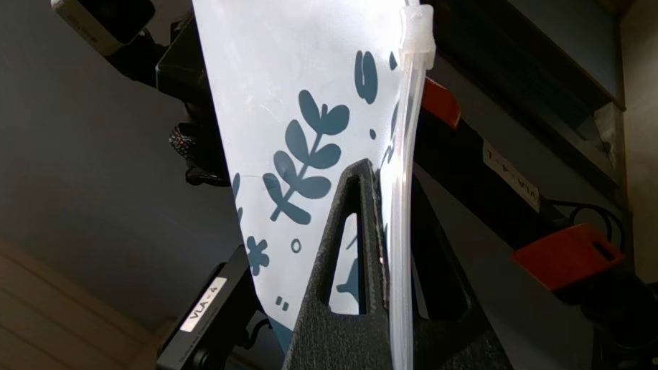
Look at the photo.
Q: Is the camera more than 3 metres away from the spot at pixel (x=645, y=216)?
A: no
